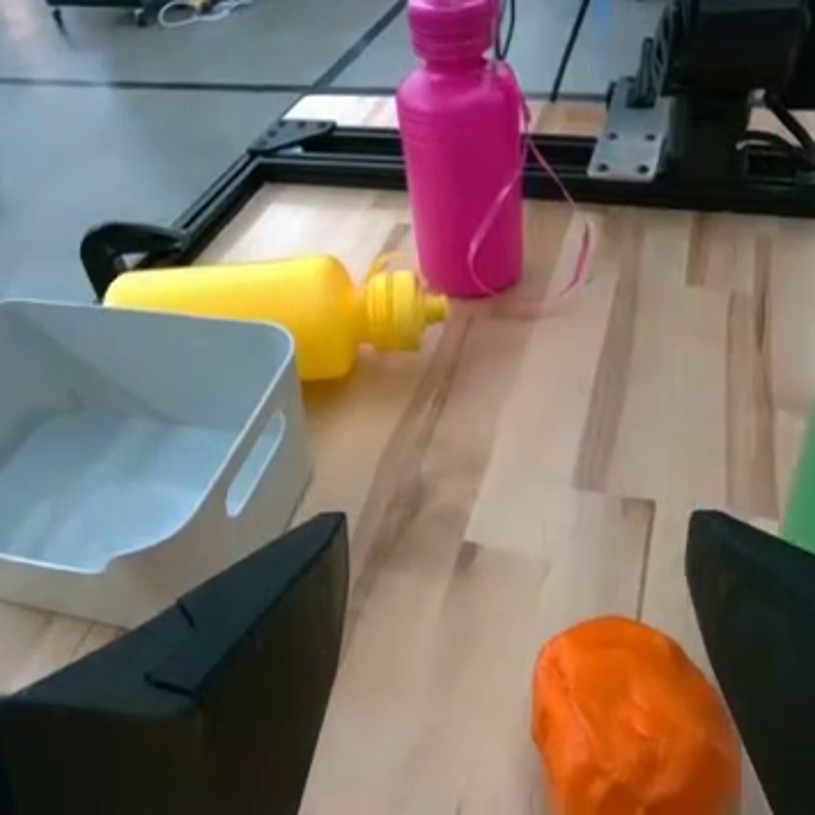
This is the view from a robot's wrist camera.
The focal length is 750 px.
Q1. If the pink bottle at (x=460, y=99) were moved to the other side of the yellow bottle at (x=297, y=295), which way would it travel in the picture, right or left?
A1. left

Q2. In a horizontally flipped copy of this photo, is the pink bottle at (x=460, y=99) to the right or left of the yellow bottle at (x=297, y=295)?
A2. left

